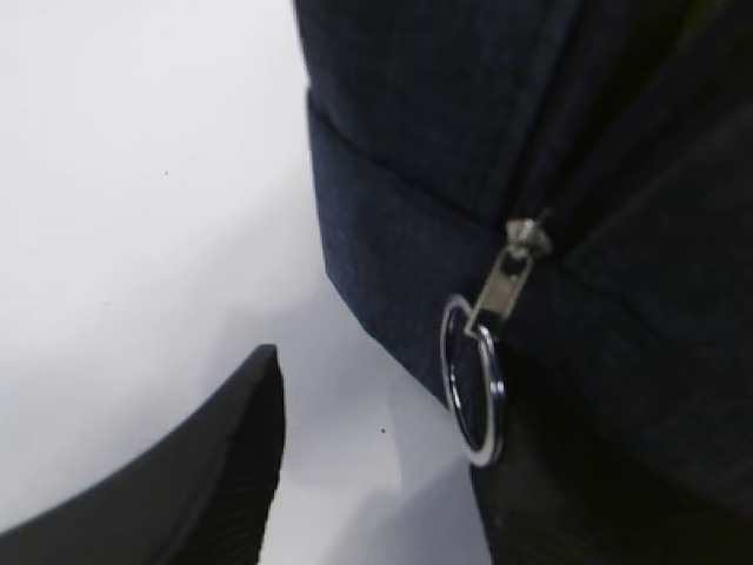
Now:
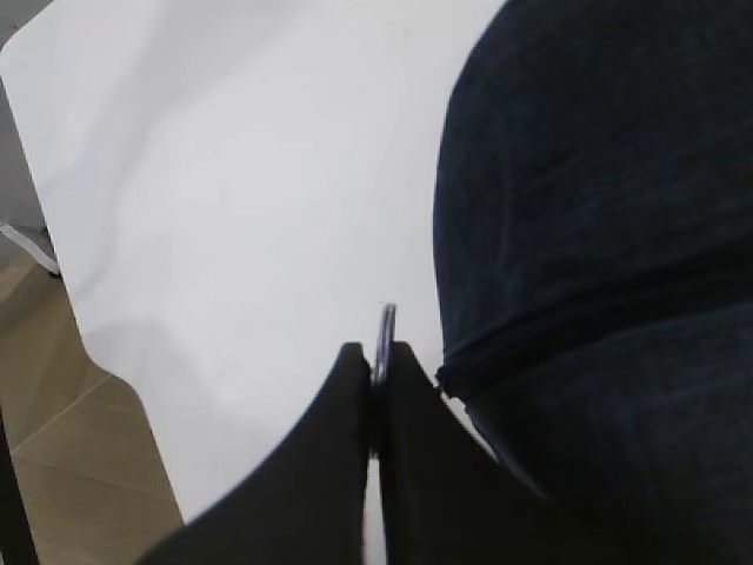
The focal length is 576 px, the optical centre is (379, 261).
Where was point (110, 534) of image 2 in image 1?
out of view
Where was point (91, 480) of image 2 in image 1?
out of view
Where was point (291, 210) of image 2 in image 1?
[46, 86]
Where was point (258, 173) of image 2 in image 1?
[11, 54]
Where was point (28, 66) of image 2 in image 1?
out of view
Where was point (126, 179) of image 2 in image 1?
out of view
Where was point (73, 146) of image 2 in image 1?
out of view
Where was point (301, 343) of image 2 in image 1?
[28, 222]
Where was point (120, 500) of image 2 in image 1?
out of view
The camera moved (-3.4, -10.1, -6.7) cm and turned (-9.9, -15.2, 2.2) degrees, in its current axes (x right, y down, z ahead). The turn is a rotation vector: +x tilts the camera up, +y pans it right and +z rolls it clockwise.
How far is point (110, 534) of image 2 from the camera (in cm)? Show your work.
In image 1: out of view, so can't triangulate
Depth by eye ≈ 127.9 cm
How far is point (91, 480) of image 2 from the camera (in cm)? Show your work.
In image 1: out of view, so can't triangulate
Depth by eye ≈ 134.1 cm
